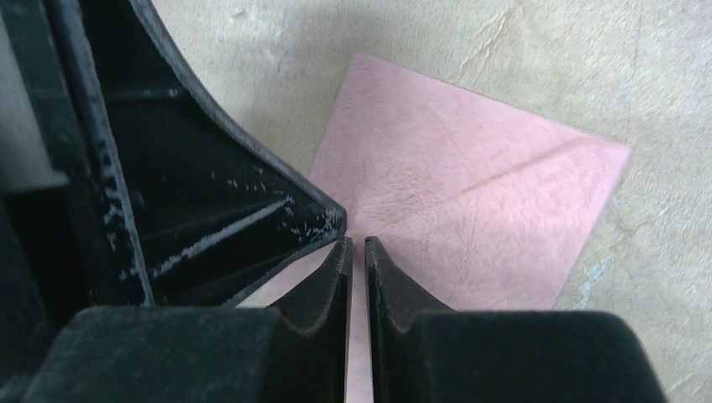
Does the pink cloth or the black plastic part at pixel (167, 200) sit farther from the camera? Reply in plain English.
The pink cloth sits farther back.
